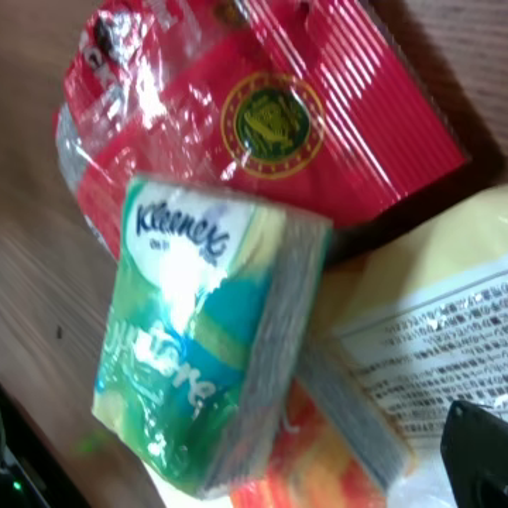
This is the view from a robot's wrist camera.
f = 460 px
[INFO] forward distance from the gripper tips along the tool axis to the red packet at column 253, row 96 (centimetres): 6.0
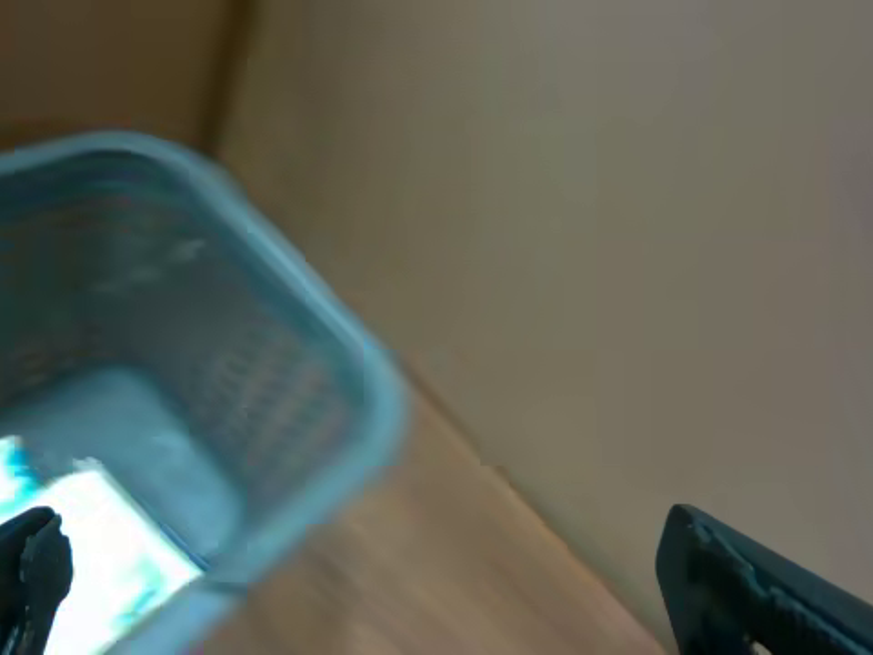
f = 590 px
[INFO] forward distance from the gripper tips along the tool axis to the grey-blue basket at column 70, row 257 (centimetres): 36.5
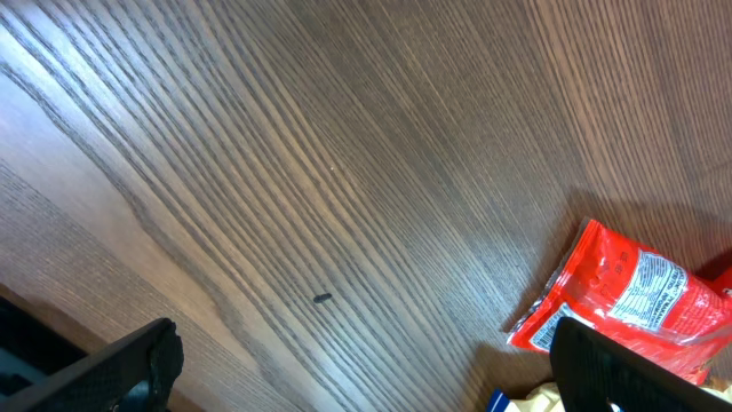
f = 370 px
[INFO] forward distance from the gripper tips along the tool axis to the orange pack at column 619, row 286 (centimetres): 12.1
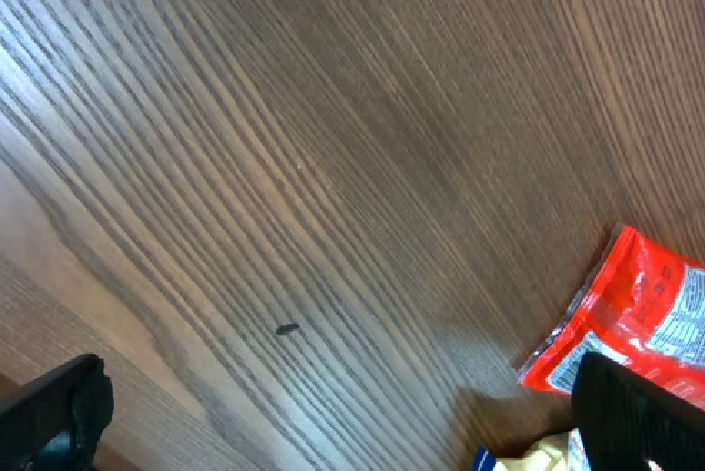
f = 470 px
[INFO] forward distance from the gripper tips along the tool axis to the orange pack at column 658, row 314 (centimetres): 12.1
